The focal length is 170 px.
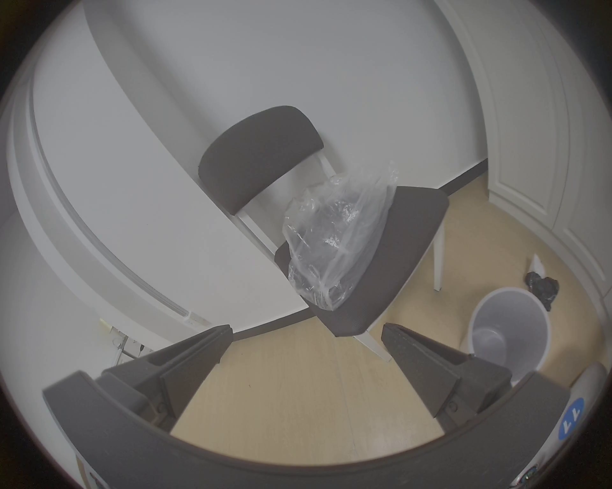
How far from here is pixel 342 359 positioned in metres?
0.567

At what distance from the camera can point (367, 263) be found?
287 millimetres

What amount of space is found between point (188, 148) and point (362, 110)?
25.79 inches

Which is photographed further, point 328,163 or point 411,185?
point 411,185

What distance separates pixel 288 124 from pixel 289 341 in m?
0.915

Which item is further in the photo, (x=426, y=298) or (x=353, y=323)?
(x=426, y=298)

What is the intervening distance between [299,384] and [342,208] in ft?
2.368

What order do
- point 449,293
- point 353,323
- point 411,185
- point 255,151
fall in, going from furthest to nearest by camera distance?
point 411,185 > point 449,293 > point 255,151 > point 353,323

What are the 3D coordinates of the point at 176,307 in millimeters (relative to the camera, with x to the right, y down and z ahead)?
(-680, 330, 694)

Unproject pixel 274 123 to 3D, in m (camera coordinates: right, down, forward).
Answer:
(-0.094, -0.365, 0.421)

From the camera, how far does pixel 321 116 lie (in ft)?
1.770

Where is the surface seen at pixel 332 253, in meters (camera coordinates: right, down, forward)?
(0.046, 0.014, 0.284)

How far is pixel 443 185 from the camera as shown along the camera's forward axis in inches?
29.14

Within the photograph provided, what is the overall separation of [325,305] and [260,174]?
38.5 cm

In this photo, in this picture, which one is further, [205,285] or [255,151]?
[205,285]

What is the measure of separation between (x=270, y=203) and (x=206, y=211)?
33.1 centimetres

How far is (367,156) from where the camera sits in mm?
644

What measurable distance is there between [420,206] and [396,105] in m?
0.567

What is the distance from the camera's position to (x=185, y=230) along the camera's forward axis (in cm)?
45.7

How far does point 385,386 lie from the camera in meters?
0.420

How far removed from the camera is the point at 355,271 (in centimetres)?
27.7

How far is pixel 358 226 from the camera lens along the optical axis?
29.9 cm

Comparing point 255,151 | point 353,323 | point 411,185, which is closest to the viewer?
point 353,323
